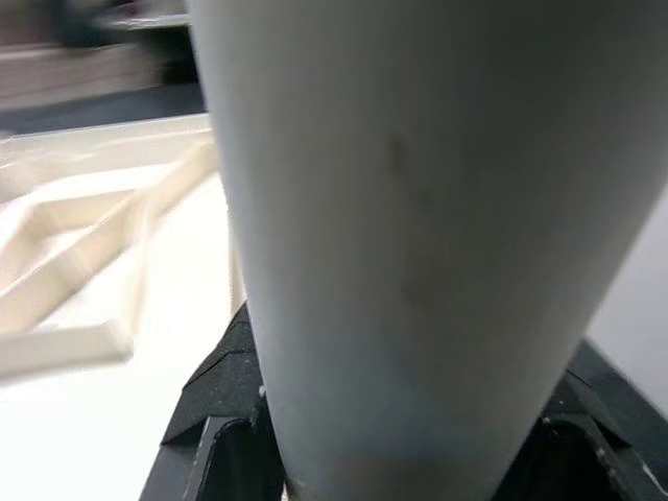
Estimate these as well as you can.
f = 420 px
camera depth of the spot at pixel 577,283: 0.049 meters.
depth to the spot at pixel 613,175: 0.042 meters.
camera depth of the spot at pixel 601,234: 0.046 meters.
